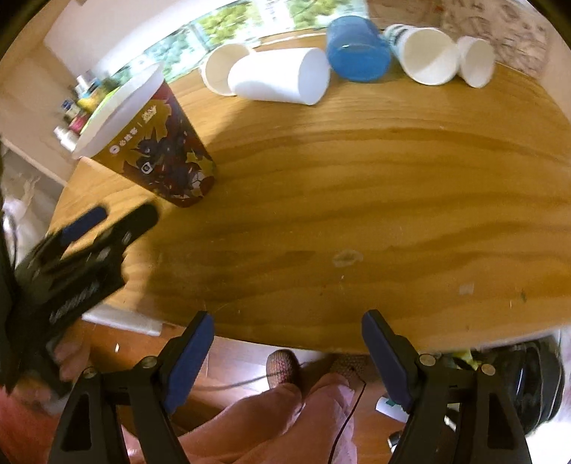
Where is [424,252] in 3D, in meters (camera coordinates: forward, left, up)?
(0.135, -0.092, -0.012)

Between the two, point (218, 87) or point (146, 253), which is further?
point (218, 87)

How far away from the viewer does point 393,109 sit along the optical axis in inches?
7.51

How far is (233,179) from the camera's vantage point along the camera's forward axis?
201 mm

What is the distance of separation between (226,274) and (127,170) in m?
0.107

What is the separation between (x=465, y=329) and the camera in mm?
107

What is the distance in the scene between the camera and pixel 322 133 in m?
0.197

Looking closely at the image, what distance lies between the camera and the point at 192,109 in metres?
0.286

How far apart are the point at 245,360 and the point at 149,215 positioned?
892 mm

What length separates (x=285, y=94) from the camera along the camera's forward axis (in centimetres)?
20.8

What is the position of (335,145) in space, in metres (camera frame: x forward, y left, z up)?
(0.187, -0.043, 0.074)

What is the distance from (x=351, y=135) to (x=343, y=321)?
0.153 m

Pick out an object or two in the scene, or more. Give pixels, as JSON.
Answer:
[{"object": "blue cup", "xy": [357, 48]}]

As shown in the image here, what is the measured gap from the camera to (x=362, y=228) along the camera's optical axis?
0.502 feet

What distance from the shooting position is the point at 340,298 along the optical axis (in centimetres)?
13.9

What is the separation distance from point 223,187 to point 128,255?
12.9 centimetres

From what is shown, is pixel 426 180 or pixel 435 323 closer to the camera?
pixel 435 323

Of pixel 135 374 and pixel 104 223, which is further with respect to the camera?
pixel 104 223
